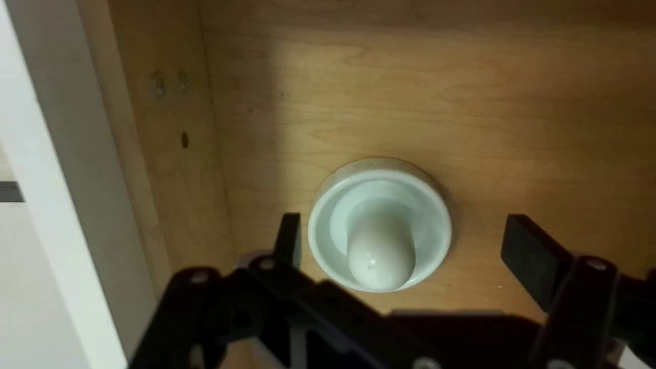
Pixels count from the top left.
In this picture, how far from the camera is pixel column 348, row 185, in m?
0.252 metres.

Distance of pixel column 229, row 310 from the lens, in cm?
11.0 centimetres.

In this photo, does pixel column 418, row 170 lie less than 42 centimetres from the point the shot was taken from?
Yes.

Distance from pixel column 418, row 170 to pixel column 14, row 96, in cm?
21.7 centimetres.

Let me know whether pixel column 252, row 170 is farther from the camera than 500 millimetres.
No.

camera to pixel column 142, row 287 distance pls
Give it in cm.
18.3 centimetres.

